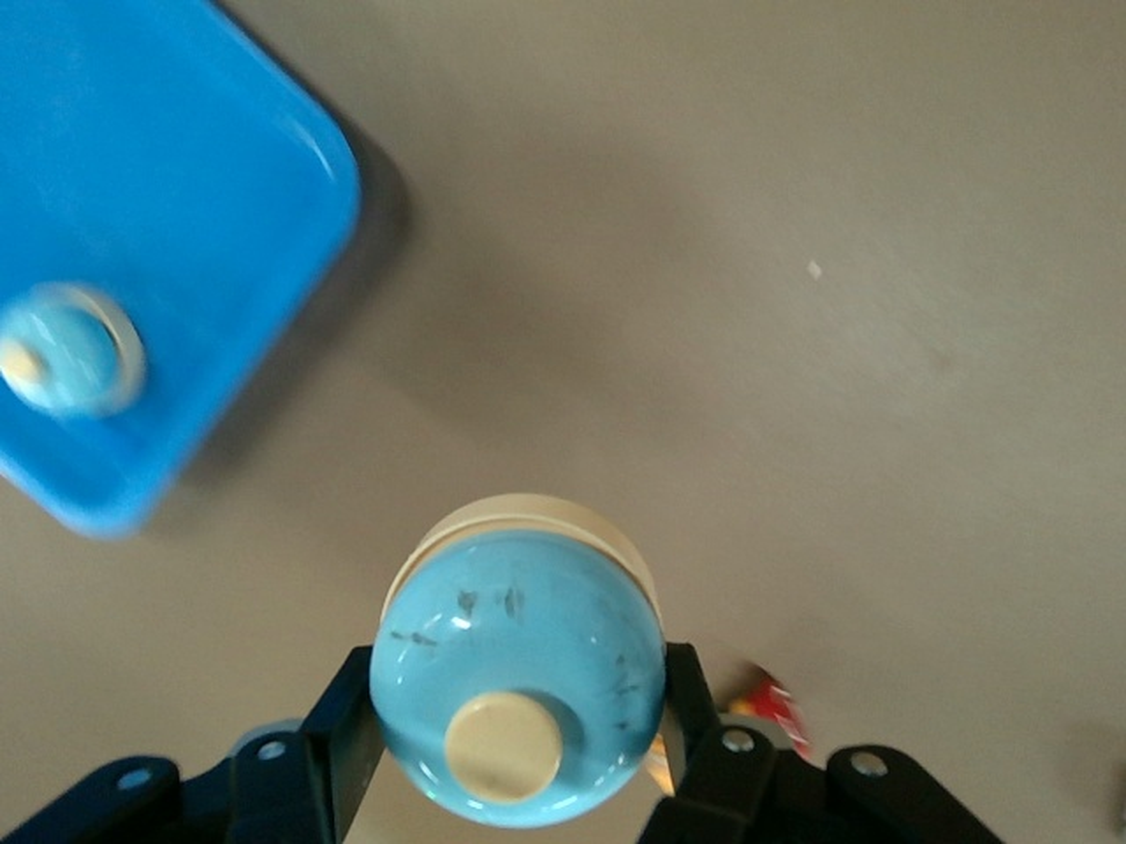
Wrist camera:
Must the blue tray @ <178, 180> go left or right to be in the horizontal centre of the picture?
A) left
B) right
B
Compared with the blue tray @ <178, 180>, which side is the cream button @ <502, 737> on in the image, left or right?
A) right
B) left
A
The gripper's maximum opening is 30 millimetres. Is the cream button too wide to go between the fingers?
A) Yes
B) No
B
